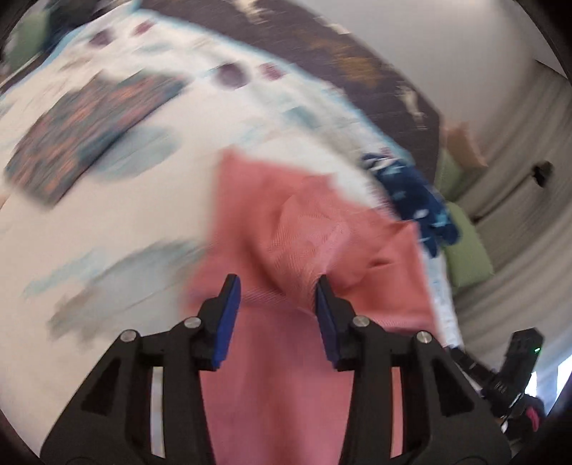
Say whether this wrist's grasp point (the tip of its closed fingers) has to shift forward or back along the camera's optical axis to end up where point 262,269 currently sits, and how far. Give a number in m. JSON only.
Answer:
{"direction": "forward", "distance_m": 0.036}

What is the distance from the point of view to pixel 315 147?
0.401 meters

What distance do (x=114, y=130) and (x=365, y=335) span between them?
1.020ft

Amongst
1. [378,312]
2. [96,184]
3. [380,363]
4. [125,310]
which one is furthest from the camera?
[378,312]

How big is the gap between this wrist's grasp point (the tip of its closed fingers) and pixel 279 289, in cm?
3.2

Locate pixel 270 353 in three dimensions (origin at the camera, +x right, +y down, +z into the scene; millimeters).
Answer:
(-4, 90, 138)

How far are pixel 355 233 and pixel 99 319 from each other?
0.289 m

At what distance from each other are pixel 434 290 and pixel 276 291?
1.272 ft

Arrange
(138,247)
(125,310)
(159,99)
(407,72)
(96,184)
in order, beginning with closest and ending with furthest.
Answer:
(125,310) → (138,247) → (96,184) → (159,99) → (407,72)

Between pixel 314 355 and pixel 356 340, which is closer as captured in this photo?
pixel 356 340

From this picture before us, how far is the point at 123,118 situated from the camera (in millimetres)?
211

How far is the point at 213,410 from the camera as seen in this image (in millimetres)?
94

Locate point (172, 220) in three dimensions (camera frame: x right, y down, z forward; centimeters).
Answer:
(-8.7, -0.5, 17.0)

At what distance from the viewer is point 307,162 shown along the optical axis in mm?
341

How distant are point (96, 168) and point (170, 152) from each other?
0.313 feet

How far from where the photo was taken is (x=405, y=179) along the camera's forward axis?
429 mm

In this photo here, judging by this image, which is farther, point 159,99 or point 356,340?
point 159,99

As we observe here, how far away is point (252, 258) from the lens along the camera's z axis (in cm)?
16.9

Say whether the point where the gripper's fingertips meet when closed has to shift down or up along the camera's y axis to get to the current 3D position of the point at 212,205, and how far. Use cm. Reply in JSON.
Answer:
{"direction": "up", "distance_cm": 5.4}

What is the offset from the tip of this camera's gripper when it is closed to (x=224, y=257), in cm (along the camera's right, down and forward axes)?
(-3.8, -1.2, 2.8)

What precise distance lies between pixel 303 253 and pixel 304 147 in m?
0.268

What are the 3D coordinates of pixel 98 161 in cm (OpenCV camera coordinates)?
(-21.0, -7.6, 18.8)

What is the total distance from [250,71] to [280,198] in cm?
53.6

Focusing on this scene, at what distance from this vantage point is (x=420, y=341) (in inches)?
2.39

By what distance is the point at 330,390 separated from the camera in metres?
0.138

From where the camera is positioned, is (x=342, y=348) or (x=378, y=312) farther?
(x=378, y=312)

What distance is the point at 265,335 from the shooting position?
0.143m
